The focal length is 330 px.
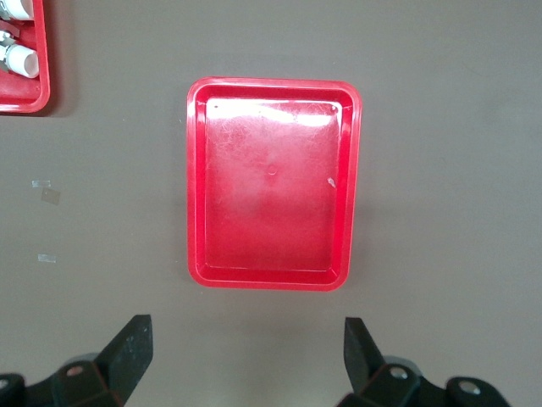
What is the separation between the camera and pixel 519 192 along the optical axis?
1.767ft

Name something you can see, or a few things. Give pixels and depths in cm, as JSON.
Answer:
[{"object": "tray", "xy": [271, 203], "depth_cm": 54.6}]

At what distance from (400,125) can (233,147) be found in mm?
270

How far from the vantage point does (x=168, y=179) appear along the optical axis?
54.3 cm

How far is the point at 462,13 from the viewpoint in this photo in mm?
492

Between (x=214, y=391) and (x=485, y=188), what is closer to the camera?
(x=485, y=188)

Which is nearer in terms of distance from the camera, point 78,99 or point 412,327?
point 78,99

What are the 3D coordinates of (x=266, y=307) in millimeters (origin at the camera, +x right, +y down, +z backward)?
(-12, 181, -580)

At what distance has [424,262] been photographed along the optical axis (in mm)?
561

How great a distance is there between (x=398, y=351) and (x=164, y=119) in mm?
573

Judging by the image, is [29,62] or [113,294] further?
[113,294]

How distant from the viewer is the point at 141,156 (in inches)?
21.14

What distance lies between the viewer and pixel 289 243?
55.7cm

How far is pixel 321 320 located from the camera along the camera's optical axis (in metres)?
0.583

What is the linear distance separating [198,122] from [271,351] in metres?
0.419

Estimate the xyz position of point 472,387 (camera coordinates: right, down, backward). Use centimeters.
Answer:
(5.8, 5.3, -9.5)

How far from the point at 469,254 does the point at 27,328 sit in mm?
799

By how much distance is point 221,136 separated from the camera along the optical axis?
0.528m
